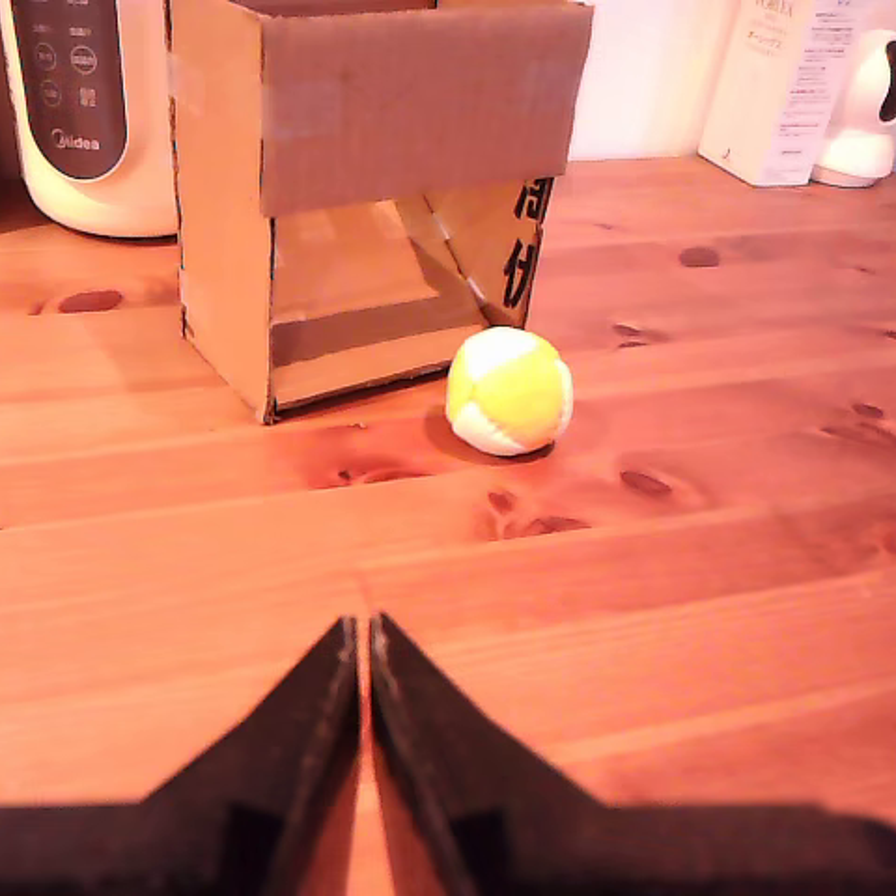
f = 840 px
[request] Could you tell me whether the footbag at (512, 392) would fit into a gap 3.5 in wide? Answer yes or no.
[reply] Yes
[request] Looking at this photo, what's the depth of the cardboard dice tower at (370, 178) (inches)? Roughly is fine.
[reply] 14 in, roughly.
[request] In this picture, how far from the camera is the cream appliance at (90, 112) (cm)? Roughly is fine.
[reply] Maybe 50 cm.
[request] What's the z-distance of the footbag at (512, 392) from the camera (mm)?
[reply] I'd say 366 mm.
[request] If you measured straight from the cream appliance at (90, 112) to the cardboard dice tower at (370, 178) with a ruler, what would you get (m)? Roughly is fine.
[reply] About 0.23 m, straight-line.
